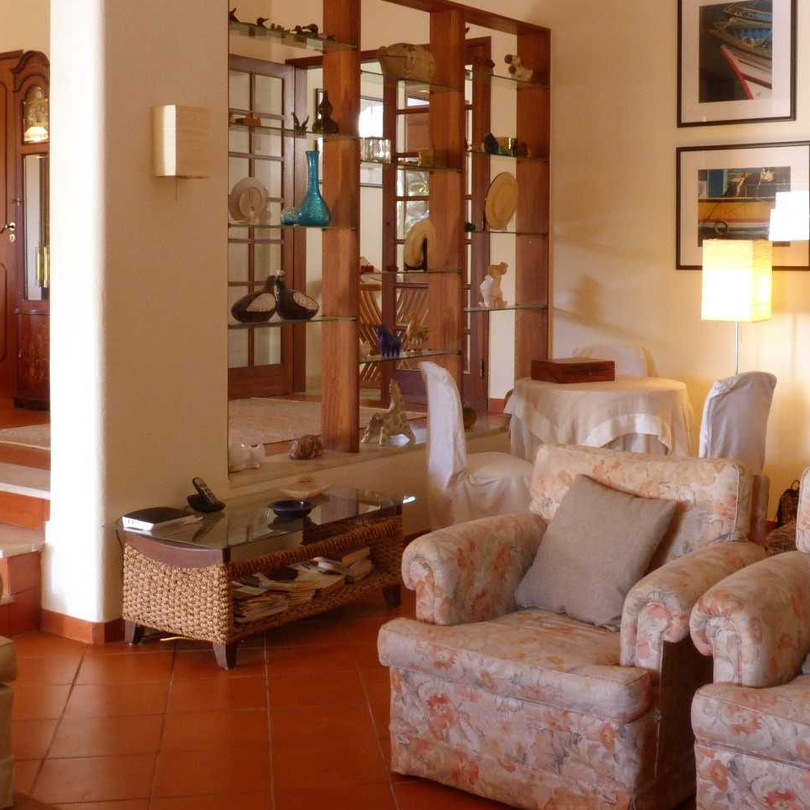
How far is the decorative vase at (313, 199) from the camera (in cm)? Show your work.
Opposite edges: (314, 150), (314, 227)
Physical size ≈ 33.3 cm
Size in the image = 227 − 150 = 77 px
Focal length ≈ 1250 px
Depth = focal length × physical size ÷ size in the image = 1250 × 33.3 ÷ 77 = 540.6 cm
